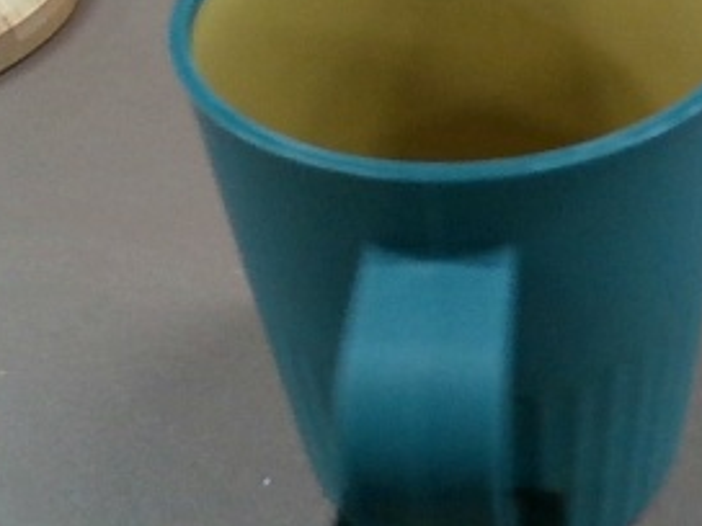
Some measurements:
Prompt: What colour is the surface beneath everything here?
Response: The surface is a brownish grey.

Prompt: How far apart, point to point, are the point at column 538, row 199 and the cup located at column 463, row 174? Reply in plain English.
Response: Between the point at column 538, row 199 and the cup located at column 463, row 174, the distance is 0.4 inches.

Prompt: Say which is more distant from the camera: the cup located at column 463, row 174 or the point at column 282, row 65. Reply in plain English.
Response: Of the cup located at column 463, row 174 and the point at column 282, row 65, the one farther from the camera is the point at column 282, row 65.

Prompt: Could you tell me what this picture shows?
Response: It's a close, slightly blurry view of a blue-green mug with a yellowish inside and its handle facing the camera, on a grey-brown surface with the edge of a pale wooden item in the top left corner.

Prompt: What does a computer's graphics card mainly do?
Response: It mainly processes and produces the images shown on the screen.

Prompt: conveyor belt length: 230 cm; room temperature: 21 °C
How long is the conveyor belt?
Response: The conveyor belt is 230 cm long.

